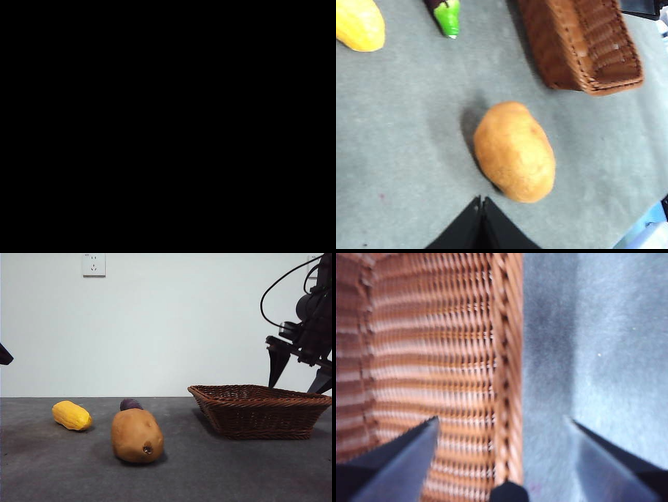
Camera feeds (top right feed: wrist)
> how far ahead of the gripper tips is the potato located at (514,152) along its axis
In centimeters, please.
13.2 cm along the approach axis.
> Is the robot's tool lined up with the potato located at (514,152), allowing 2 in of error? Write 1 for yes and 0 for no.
1
